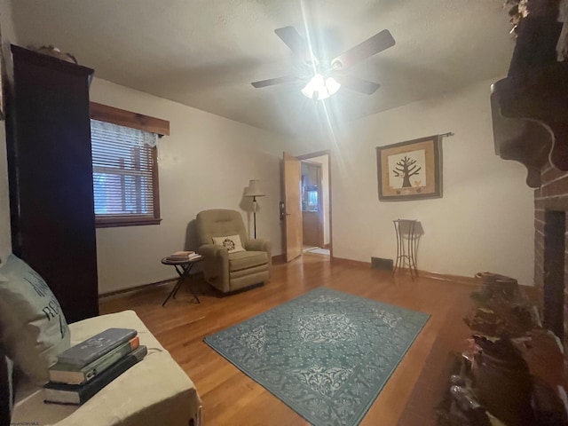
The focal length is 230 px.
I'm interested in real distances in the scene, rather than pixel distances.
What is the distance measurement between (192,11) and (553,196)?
2723 millimetres

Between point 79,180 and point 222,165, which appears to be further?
point 222,165

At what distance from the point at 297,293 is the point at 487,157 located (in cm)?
283

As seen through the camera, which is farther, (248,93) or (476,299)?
(248,93)

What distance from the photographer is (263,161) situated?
14.0 feet

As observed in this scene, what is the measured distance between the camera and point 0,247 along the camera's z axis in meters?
1.01

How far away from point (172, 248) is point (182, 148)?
143cm

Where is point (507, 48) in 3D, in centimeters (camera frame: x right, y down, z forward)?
(210, -155, 212)

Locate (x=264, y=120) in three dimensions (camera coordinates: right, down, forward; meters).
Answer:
(-0.32, -1.56, 3.79)

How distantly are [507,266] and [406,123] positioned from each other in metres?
2.22

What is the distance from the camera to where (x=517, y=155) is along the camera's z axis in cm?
165

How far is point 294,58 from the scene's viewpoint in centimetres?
221

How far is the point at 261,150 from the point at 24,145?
3.19 meters

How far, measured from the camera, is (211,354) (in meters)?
1.60

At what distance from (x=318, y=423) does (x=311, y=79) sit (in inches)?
97.6

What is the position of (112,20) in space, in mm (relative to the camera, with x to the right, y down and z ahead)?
(-1339, -1498, 1758)

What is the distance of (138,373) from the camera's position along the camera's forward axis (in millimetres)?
821

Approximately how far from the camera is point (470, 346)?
1331 mm

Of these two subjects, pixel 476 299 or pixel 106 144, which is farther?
pixel 106 144

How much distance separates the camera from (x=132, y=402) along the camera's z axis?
27.3 inches

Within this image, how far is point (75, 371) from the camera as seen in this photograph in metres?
0.72

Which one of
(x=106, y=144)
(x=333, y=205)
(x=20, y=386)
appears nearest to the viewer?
(x=20, y=386)

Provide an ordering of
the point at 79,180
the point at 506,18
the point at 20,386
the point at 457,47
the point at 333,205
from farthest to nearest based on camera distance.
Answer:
the point at 333,205 > the point at 457,47 > the point at 506,18 > the point at 79,180 > the point at 20,386
